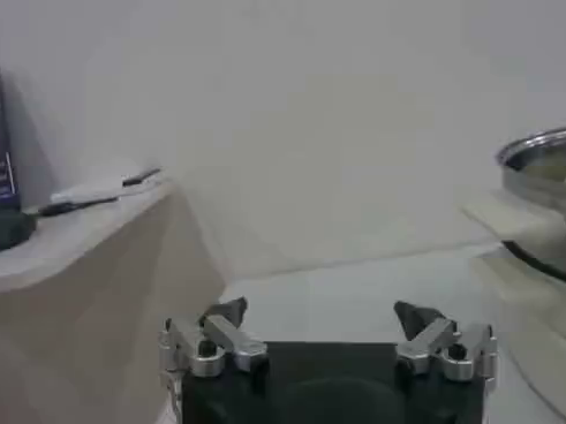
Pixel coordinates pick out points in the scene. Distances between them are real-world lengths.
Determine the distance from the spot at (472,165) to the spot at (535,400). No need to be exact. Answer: About 0.38 m.
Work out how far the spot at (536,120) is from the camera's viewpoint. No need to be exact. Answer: About 0.58 m.
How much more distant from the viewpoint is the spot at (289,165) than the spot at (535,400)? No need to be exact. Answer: About 0.32 m.
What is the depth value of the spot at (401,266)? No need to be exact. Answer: About 0.63 m.
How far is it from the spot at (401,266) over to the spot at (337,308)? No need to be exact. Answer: About 0.15 m.
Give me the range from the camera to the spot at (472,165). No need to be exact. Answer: About 0.62 m.
